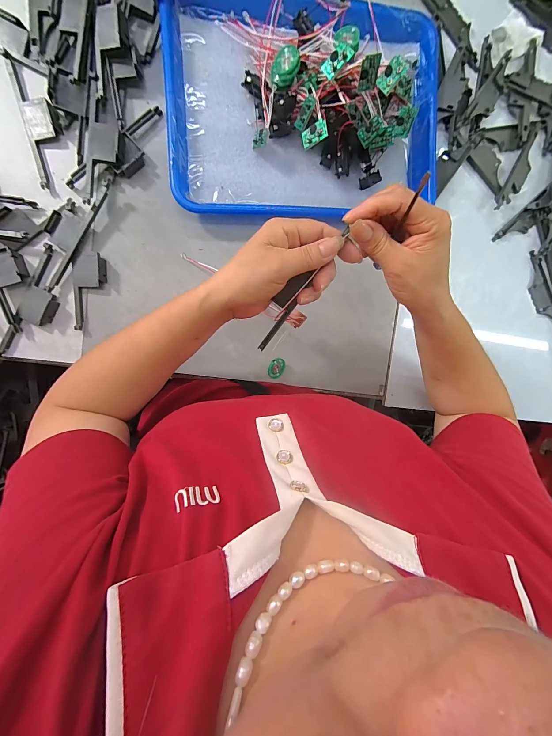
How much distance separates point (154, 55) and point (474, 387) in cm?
53.5

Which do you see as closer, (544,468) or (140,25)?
(140,25)

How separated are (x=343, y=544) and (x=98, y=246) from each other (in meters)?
0.396

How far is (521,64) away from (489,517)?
23.83 inches

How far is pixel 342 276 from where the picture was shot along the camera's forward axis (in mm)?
382

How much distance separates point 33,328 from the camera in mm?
339

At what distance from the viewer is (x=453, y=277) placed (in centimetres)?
42.6

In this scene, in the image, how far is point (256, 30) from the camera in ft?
1.109

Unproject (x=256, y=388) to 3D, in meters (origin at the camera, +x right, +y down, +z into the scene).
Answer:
(-0.024, 0.025, 0.354)

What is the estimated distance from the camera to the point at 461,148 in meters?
0.394

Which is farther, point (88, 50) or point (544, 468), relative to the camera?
point (544, 468)

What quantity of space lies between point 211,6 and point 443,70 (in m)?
0.306

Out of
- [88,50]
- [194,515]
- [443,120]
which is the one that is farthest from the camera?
[443,120]

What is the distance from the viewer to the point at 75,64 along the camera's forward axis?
0.309 meters

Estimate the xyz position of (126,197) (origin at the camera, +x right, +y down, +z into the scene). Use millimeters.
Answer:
(-180, -204, 344)

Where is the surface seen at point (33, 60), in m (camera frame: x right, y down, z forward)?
(-0.267, -0.338, 0.316)

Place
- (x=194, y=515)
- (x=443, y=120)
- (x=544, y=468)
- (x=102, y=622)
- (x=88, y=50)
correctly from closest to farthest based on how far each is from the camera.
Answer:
(x=102, y=622) < (x=194, y=515) < (x=88, y=50) < (x=443, y=120) < (x=544, y=468)

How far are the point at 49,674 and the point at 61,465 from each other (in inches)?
4.94

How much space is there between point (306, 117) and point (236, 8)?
171 mm

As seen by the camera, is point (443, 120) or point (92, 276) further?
point (443, 120)

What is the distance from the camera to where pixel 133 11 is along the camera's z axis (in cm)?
32.6

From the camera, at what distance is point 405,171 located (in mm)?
389

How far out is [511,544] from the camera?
0.193 m
